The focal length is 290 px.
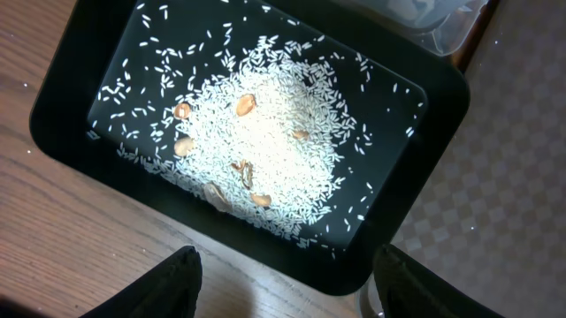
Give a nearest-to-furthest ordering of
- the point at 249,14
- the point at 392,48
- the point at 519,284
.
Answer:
1. the point at 392,48
2. the point at 249,14
3. the point at 519,284

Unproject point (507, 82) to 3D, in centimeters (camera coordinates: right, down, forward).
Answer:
(18.2, -6.3, 23.2)

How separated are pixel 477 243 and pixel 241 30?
269mm

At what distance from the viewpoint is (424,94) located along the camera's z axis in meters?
0.235

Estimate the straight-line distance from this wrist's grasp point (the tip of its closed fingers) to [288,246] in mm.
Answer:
159

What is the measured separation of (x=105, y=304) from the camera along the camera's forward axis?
0.062m

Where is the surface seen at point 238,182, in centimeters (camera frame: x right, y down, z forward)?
(-4.0, 1.9, 24.5)

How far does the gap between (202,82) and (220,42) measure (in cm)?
3.6

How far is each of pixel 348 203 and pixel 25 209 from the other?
0.949 ft

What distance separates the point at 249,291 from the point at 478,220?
21.2 centimetres

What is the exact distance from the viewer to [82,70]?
220 millimetres

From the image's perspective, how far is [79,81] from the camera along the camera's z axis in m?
0.221

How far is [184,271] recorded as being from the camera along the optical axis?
89mm

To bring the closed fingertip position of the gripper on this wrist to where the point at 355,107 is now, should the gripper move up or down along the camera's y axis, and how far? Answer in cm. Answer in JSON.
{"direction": "up", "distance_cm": 7.7}

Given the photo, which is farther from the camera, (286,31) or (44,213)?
(44,213)

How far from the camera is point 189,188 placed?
0.247 meters

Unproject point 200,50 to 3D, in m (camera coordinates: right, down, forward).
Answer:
(-0.069, -0.089, 0.234)

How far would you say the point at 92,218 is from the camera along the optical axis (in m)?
0.257

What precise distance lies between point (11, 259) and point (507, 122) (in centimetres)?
45.3

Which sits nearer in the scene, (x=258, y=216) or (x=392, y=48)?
(x=392, y=48)

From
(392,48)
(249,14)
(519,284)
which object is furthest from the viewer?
(519,284)

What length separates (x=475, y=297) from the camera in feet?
0.829

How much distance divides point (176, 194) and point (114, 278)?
10.8cm

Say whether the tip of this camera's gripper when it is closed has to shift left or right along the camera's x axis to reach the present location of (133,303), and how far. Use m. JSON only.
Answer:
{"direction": "left", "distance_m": 0.033}

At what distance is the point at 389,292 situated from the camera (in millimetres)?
78

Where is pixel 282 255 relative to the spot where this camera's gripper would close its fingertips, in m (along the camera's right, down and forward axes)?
(-0.001, 0.045, 0.139)

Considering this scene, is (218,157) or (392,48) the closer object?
(392,48)
